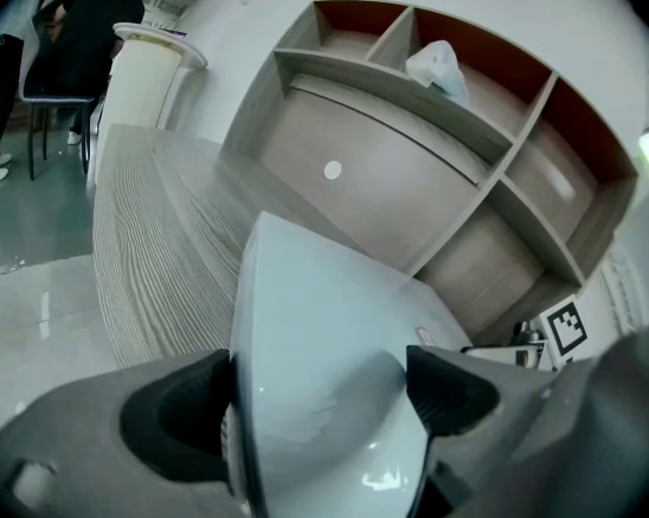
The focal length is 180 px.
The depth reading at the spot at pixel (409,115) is 12.6 inches.
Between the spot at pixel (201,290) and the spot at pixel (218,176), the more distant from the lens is the spot at pixel (218,176).
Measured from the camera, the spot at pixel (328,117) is 16.5 inches away.
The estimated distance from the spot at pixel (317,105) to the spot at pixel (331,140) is 5.0 inches.
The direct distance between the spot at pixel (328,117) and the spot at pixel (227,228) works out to 16.9 inches.
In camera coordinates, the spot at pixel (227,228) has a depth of 8.2 inches.
